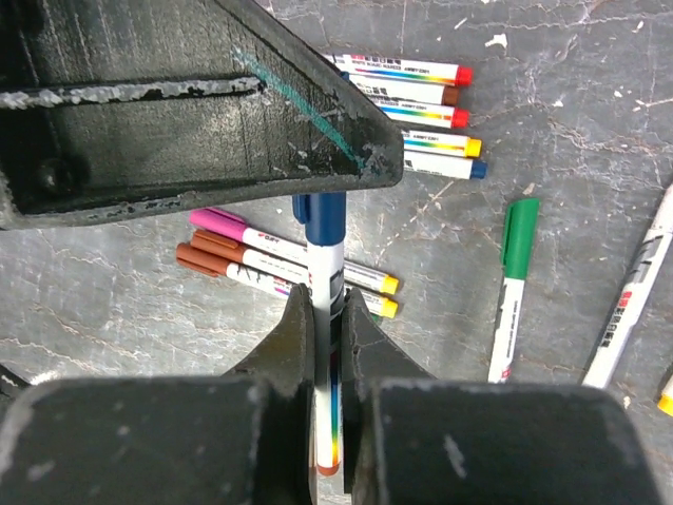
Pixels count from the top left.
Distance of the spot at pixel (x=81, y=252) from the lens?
31.2 cm
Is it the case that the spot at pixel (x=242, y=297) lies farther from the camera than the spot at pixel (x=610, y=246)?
yes
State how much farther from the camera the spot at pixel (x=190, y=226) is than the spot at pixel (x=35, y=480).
25.1 cm
